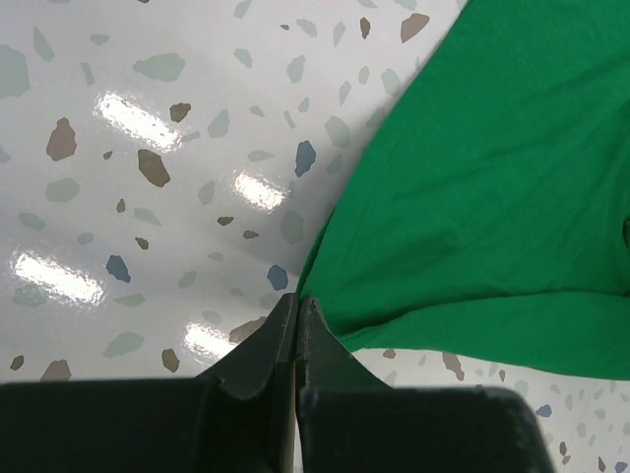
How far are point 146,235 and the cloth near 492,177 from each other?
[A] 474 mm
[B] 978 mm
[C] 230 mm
C
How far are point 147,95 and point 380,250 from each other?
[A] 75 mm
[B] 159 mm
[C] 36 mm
B
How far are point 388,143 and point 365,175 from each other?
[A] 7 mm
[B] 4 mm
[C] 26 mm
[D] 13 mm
C
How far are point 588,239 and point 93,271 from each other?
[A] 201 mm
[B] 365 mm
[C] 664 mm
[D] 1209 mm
B
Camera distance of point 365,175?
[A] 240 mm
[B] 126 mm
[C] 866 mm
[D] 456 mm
A
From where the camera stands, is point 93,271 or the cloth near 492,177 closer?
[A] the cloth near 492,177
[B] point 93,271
B
